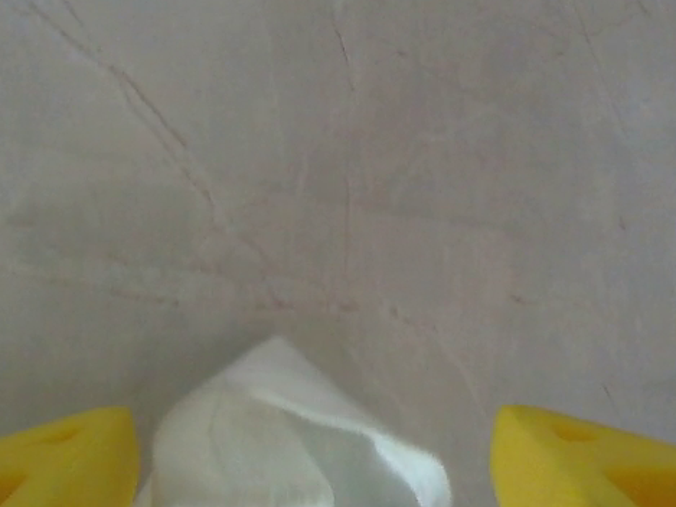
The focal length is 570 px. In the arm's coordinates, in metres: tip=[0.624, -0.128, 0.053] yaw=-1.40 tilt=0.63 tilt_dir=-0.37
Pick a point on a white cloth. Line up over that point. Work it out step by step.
White cloth: pixel (274, 473)
Going straight down, the gripper lands at: (287, 415)
Offset right in the picture ≈ -0.001 m
Offset up in the picture ≈ -0.012 m
Picture right, in the arm's axes = (cos(yaw), sin(yaw)) = (cos(-1.40), sin(-1.40)) = (0.170, -0.985)
Picture up, in the arm's axes = (-sin(yaw), cos(yaw)) = (0.985, 0.170)
Move = offset right × picture right + offset up × picture up = -0.001 × (0.170, -0.985) + (-0.012) × (0.985, 0.170) = (-0.012, -0.001) m
Target = tip + move = (0.624, -0.128) + (-0.012, -0.001) = (0.612, -0.129) m
Distance to move = √((-0.012)² + (-0.001)²) = 0.012 m
Lined up before moving (within 0.02 m)? 0.012 < 0.02, so yes
